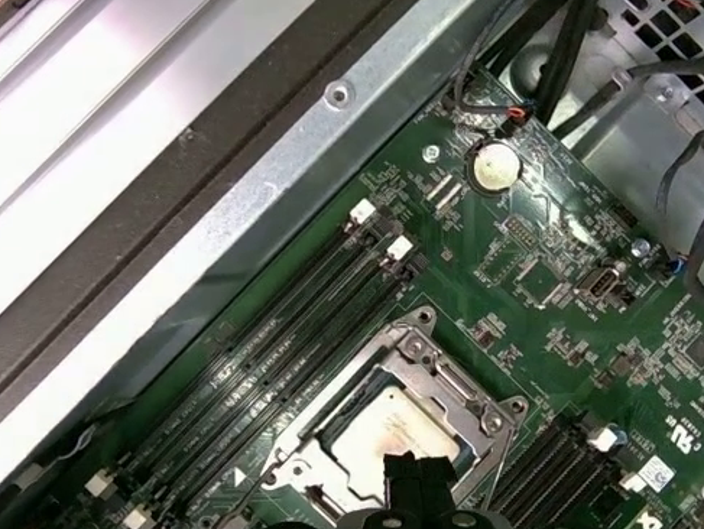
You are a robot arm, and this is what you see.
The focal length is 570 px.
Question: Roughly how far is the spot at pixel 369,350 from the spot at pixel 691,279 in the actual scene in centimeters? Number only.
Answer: 13.6

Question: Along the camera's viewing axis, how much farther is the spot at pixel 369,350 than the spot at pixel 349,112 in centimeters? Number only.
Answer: 14.6

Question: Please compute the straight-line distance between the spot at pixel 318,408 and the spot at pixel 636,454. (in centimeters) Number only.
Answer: 14.1

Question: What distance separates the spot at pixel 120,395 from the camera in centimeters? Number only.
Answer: 23.6

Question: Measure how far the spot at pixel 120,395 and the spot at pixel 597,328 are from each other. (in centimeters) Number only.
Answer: 20.2

